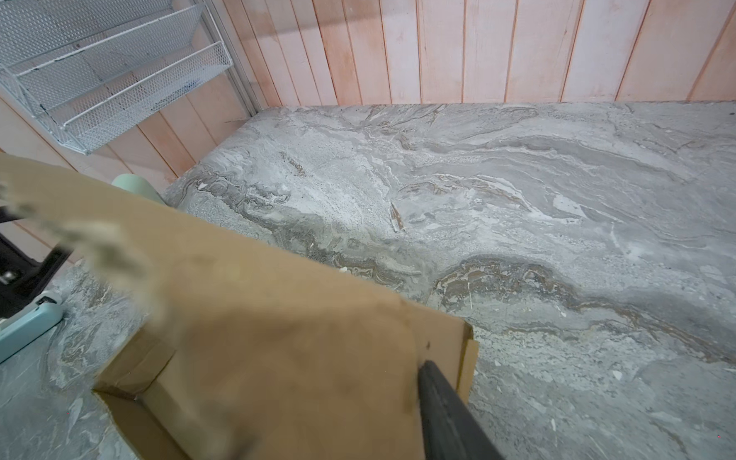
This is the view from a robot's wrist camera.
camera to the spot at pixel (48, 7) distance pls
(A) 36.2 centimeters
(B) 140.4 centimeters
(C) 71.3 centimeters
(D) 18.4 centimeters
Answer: (A)
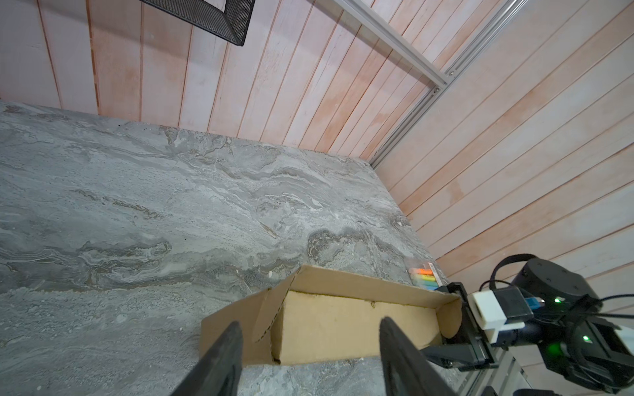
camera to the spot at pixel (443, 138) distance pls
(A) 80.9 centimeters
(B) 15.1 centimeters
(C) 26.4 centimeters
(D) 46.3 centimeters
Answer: (A)
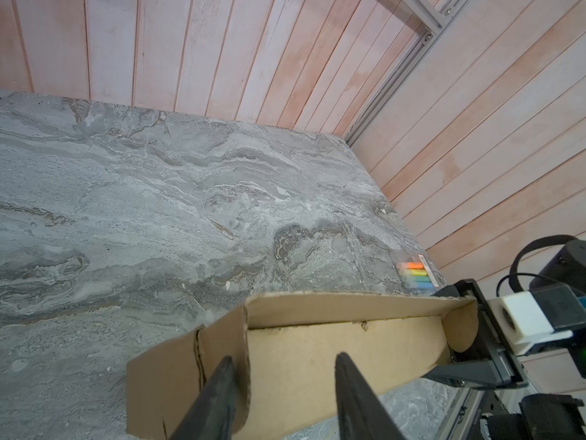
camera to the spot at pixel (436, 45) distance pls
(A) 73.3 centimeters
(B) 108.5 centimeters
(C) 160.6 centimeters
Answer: (A)
